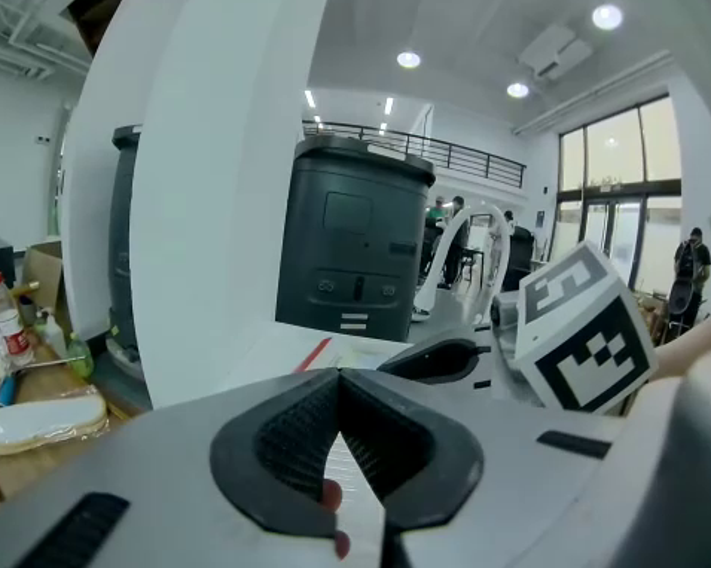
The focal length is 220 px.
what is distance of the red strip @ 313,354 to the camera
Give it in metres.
Roughly 0.436 meters from the viewpoint.
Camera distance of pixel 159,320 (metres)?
Roughly 0.299 meters from the viewpoint.
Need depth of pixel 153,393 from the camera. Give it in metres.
Around 0.349 meters.
